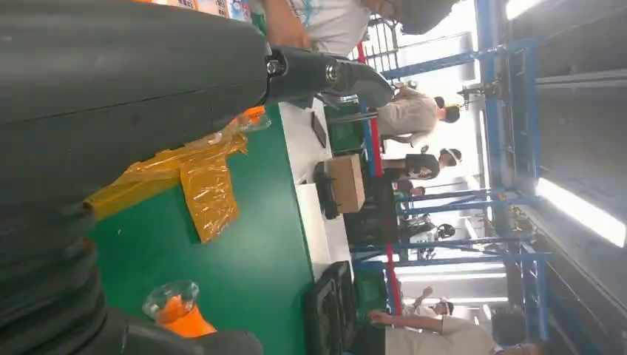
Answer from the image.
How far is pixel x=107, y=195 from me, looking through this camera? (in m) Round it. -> 0.34 m
